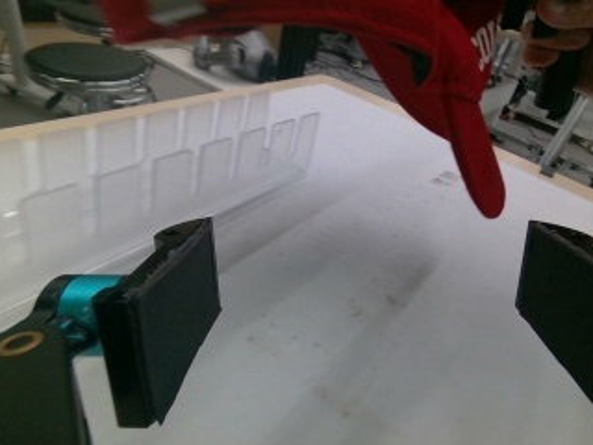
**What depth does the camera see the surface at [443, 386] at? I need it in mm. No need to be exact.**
Roughly 249 mm.

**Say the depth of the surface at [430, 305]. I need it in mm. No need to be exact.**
Roughly 312 mm.

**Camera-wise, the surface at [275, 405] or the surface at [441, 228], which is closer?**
The surface at [275, 405].

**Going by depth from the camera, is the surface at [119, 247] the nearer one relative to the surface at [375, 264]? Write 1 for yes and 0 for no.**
1

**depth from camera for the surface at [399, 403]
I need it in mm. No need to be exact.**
Roughly 234 mm.

